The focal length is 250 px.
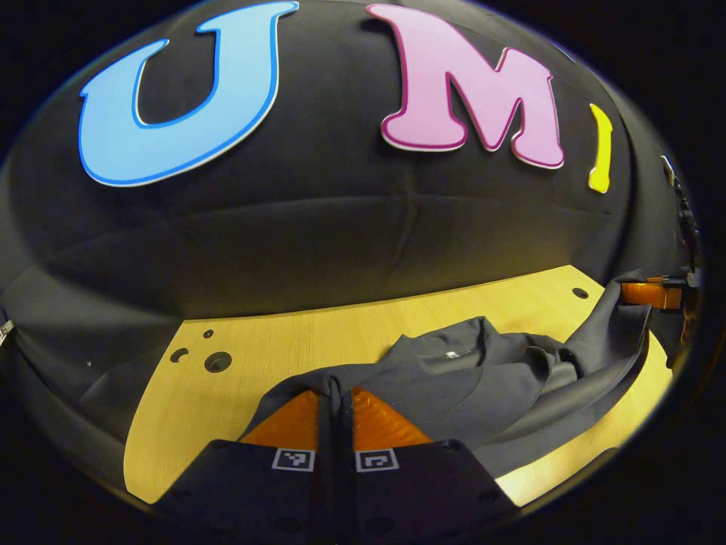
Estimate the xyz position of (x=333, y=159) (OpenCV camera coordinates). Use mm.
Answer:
(-32, -150, 254)

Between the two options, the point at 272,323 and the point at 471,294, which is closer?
the point at 272,323

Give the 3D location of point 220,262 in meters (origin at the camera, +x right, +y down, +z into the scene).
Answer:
(-0.212, -0.019, 0.317)

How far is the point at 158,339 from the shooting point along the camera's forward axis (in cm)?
37.6

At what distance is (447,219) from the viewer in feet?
1.161

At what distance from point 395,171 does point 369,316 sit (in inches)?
11.81

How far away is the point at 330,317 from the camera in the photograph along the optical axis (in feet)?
1.495

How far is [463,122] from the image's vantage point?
0.241 metres

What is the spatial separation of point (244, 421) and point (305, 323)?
9.31 inches

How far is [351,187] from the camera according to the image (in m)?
0.286

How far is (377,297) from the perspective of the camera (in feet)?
1.524

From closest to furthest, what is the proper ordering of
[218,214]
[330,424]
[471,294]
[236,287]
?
[330,424] → [218,214] → [236,287] → [471,294]

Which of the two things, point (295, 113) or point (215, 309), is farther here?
point (215, 309)

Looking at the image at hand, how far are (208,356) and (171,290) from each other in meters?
0.152

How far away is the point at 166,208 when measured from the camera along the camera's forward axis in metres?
0.229

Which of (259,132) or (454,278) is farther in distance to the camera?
(454,278)

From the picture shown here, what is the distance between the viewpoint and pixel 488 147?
0.885ft

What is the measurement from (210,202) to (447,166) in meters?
0.313

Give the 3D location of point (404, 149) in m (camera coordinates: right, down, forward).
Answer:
(0.055, -0.171, 0.261)

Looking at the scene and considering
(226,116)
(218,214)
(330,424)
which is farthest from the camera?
(218,214)

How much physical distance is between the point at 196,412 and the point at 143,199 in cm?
35.4

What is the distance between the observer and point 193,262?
302mm

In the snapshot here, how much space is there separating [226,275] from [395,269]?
0.279m
